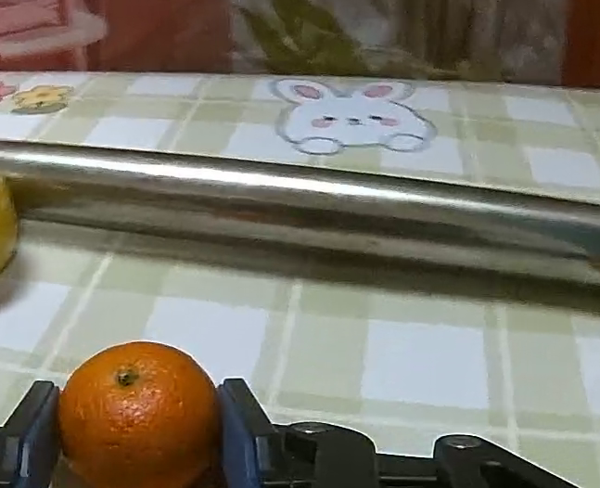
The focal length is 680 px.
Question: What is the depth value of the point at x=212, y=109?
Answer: 33.7 cm

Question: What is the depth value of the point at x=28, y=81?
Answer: 37.3 cm

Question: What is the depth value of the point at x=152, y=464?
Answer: 12.0 cm

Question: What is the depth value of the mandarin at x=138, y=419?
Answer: 12.0 cm

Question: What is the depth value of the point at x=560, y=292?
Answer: 22.2 cm

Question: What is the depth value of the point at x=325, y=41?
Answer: 57.3 cm

